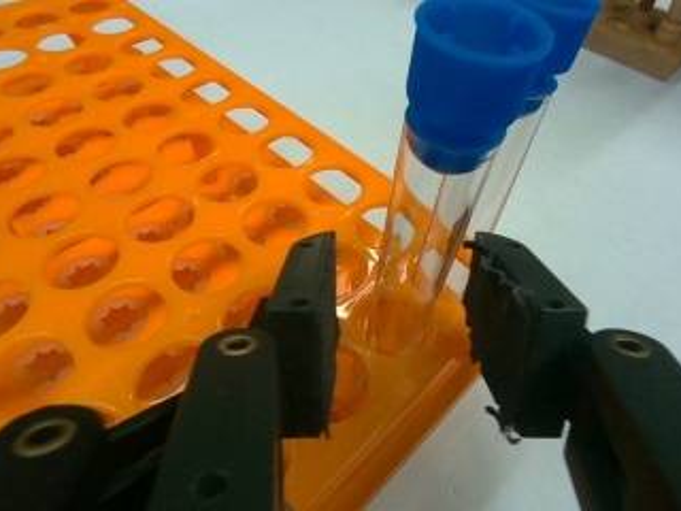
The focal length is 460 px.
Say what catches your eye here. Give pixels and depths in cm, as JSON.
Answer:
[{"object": "orange plastic rack", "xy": [103, 224], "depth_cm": 12.9}, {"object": "blue cap", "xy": [458, 111], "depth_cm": 5.6}]

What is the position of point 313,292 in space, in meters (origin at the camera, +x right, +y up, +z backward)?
(-0.004, -0.006, -0.076)

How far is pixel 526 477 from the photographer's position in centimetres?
13.6

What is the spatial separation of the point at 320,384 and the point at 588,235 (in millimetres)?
171

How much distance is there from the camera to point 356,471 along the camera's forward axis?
3.65 inches

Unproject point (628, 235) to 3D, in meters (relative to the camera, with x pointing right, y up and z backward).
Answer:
(0.129, 0.009, -0.200)

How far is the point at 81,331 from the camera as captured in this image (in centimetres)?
10.8

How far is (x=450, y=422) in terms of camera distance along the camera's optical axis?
0.146 metres

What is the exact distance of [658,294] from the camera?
0.180m

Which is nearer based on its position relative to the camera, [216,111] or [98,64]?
[216,111]

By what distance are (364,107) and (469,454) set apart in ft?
0.601

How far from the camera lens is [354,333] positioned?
111 millimetres

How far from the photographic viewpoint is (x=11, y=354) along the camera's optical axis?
10.4cm

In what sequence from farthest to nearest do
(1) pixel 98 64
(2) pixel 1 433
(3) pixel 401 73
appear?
(3) pixel 401 73 > (1) pixel 98 64 > (2) pixel 1 433

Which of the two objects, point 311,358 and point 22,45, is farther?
point 22,45

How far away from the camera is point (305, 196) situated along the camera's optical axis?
0.139 m

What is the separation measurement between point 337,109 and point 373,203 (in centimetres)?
12.9

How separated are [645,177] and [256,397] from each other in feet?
0.789
